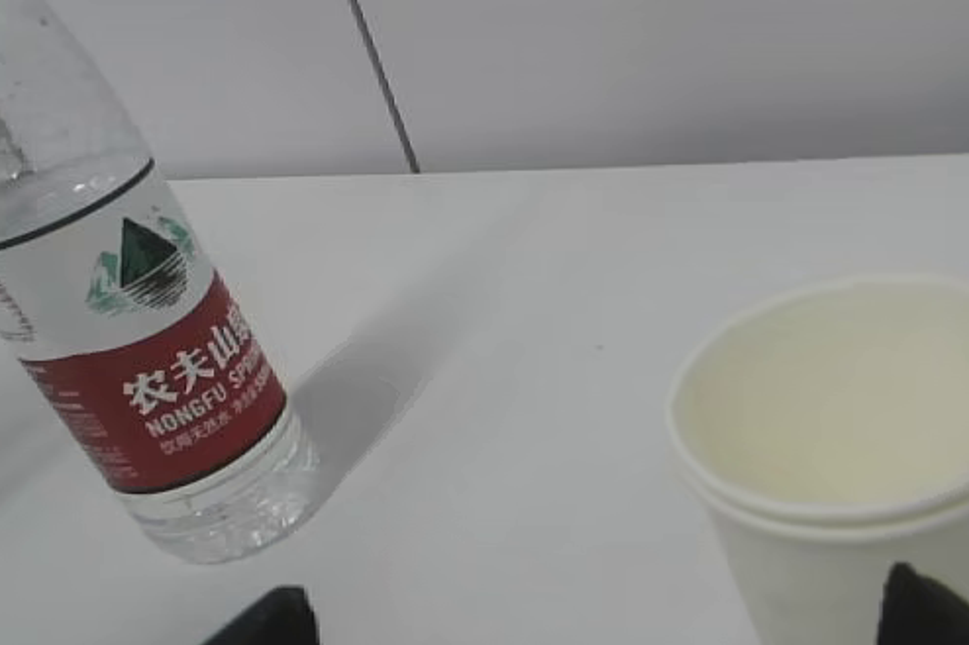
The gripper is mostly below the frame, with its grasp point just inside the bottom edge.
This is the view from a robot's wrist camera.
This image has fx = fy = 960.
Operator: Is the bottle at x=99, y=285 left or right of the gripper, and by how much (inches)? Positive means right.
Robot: -5.4
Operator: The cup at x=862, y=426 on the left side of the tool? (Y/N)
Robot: N
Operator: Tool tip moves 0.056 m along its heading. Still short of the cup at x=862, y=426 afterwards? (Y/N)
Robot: Y
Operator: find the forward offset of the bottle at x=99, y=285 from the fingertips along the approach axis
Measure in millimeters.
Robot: 171
